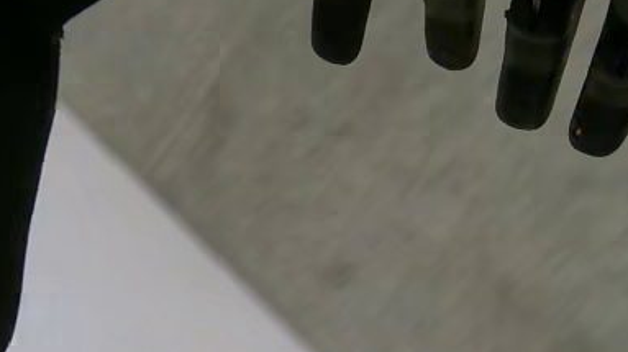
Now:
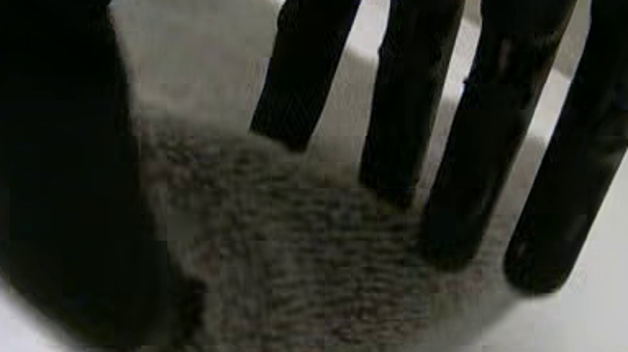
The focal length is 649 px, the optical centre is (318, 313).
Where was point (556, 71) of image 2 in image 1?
[175, 219]
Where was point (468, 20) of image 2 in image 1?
[101, 146]
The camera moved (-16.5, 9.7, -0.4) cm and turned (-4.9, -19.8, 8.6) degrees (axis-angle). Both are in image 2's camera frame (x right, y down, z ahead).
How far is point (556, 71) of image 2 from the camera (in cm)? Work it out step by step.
Same point in image 1: (175, 219)
Lens distortion: small
Without the rotation = (175, 219) rotated by (4.9, 19.8, -8.6) degrees = (384, 169)
Parallax in x = 384 - 556 = -172 px
Pixels from centre = 384 - 318 = 66 px
Depth = (focal length * move right - pixels from centre * move ahead) / parallax = (649 * (-16.5) - 66 * (-0.4)) / (-172) = (-10708.5 - (-26.4)) / (-172) = -10682.1 / (-172) = 62.1 cm
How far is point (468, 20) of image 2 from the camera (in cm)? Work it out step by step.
Same point in image 1: (101, 146)
Lens distortion: small
Without the rotation = (101, 146) rotated by (4.9, 19.8, -8.6) degrees = (304, 114)
Parallax in x = 304 - 468 = -164 px
Pixels from centre = 304 - 318 = -14 px
Depth = (focal length * move right - pixels from centre * move ahead) / parallax = (649 * (-16.5) - (-14) * (-0.4)) / (-164) = (-10708.5 - 5.6) / (-164) = -10714.1 / (-164) = 65.3 cm
